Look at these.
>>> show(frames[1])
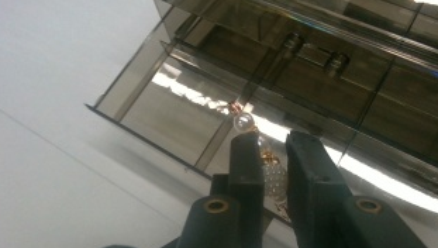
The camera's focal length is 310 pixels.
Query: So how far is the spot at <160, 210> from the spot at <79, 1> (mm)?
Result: Roughly 237 mm in a straight line.
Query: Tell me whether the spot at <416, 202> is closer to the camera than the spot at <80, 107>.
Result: yes
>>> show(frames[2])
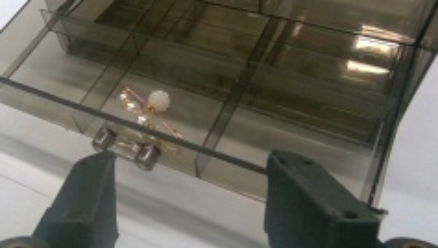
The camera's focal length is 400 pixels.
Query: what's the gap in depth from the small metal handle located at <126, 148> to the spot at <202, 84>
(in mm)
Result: Roughly 74 mm farther from the camera.
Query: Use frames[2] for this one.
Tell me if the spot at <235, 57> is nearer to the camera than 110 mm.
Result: no
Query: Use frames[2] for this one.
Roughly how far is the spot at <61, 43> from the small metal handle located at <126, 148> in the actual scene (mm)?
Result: That's roughly 150 mm.
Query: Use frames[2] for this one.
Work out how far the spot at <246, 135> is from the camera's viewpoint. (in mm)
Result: I'd say 254 mm.
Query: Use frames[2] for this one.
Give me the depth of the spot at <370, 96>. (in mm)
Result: It's roughly 224 mm from the lens.
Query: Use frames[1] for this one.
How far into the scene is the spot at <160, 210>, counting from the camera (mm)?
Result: That's 218 mm.
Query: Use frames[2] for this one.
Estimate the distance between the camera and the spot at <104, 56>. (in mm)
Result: 290 mm from the camera.
